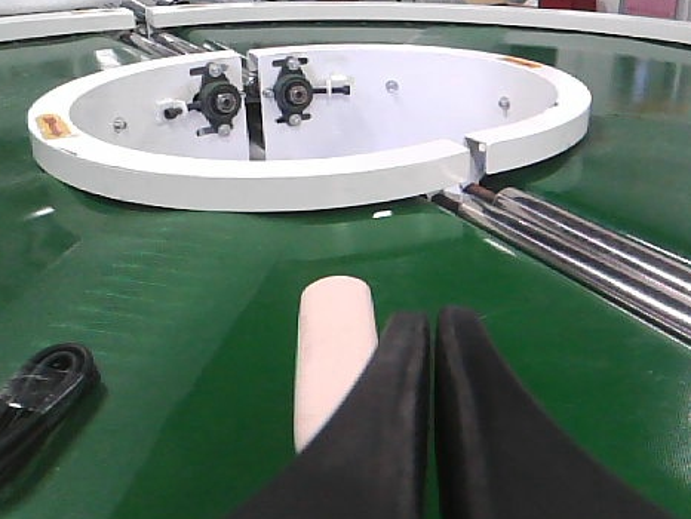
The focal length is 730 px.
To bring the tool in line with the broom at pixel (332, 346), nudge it left.
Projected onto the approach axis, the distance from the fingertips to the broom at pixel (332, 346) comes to 192 millimetres.
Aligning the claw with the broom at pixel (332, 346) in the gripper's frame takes 42 millimetres to the left and 126 millimetres down.
